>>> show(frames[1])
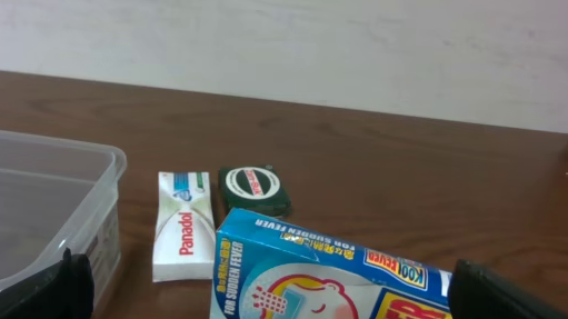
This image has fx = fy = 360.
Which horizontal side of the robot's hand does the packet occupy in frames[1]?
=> left
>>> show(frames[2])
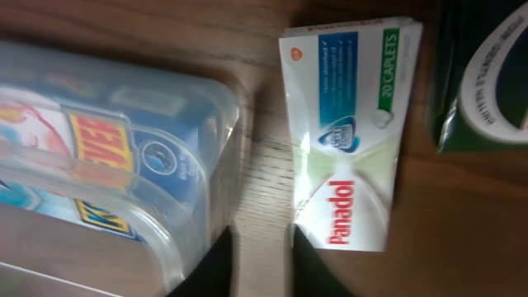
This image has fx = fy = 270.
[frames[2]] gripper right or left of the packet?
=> left
